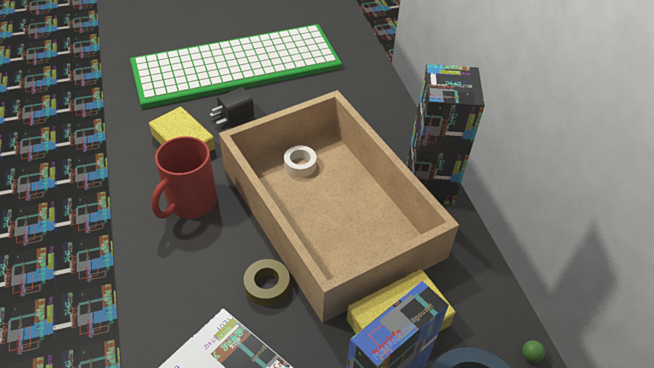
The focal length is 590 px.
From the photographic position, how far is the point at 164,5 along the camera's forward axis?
1.184 m

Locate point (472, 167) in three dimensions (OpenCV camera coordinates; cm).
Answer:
(34.1, -3.8, 137.1)

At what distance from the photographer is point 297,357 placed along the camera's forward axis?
2.307 feet

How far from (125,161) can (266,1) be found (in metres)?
0.492

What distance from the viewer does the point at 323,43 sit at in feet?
3.571

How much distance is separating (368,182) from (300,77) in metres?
0.274

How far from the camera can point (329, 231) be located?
2.703 ft

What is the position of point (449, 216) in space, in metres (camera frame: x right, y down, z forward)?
(0.159, 0.042, 0.756)

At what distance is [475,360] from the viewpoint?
68.2 cm

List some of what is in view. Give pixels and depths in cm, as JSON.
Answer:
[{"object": "keyboard", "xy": [232, 65], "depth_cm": 103.7}, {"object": "box", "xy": [445, 128], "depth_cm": 75.1}]

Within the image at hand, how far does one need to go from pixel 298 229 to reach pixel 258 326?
0.508 feet

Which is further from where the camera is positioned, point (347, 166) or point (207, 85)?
point (207, 85)

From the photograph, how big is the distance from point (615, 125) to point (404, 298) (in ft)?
1.720

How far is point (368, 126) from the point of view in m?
0.861

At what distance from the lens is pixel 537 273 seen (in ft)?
3.879

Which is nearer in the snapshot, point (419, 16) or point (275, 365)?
point (275, 365)

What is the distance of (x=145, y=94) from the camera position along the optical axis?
0.979 m

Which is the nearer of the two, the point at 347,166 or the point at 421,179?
the point at 421,179
